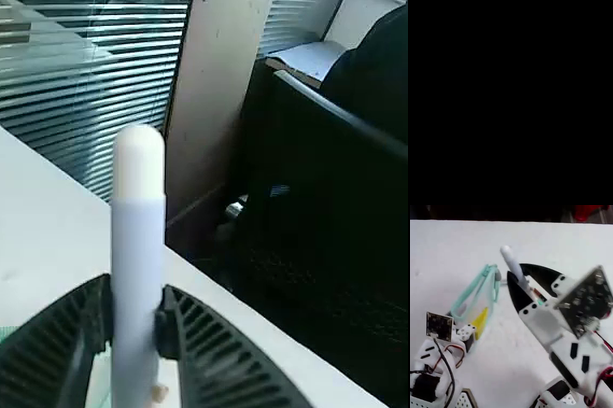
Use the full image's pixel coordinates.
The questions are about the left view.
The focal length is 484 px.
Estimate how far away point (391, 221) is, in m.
0.679
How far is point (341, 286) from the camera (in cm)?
77.6
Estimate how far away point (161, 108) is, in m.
1.205
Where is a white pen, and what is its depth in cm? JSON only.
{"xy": [138, 236], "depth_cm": 11.8}
